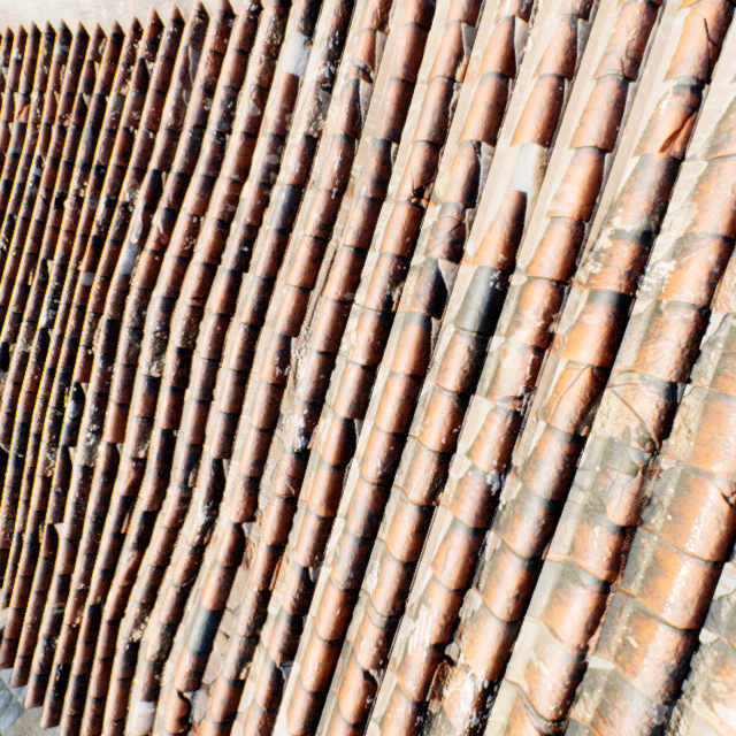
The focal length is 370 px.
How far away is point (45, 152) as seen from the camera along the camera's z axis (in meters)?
2.49

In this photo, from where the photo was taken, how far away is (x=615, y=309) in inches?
44.1

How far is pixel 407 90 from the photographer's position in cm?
144

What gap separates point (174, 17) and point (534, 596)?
10.6 ft

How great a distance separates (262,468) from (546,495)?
115 cm

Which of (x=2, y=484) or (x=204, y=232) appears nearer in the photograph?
(x=204, y=232)

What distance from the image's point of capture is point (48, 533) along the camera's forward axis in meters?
2.25

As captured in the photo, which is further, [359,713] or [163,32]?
[163,32]

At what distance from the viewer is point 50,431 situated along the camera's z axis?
2.29 metres

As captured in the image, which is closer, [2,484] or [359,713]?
[359,713]

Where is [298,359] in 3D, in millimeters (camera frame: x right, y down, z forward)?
(-308, -38, 1631)

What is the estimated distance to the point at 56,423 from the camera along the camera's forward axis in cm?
230

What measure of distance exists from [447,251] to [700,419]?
0.91 meters

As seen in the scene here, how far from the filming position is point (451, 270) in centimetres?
134

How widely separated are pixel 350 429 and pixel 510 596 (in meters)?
0.78

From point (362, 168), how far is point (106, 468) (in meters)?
2.07

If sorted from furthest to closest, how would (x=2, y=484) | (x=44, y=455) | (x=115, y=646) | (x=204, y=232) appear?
1. (x=2, y=484)
2. (x=44, y=455)
3. (x=115, y=646)
4. (x=204, y=232)

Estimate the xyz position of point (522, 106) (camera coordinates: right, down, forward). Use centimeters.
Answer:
(53, -90, 127)

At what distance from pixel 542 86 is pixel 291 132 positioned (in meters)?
1.05

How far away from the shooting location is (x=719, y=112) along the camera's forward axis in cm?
107

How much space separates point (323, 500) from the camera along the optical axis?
4.94 ft

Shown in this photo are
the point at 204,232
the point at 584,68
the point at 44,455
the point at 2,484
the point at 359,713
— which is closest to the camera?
the point at 584,68

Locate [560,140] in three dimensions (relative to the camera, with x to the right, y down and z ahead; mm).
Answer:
(646, -761, 1233)
